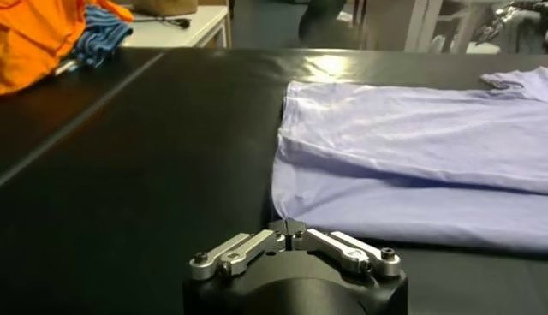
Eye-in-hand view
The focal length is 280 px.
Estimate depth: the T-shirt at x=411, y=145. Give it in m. 0.325
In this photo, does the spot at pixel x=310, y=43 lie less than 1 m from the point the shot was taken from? no
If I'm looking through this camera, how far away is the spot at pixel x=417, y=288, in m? 0.198
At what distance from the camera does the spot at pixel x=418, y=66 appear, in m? 0.537
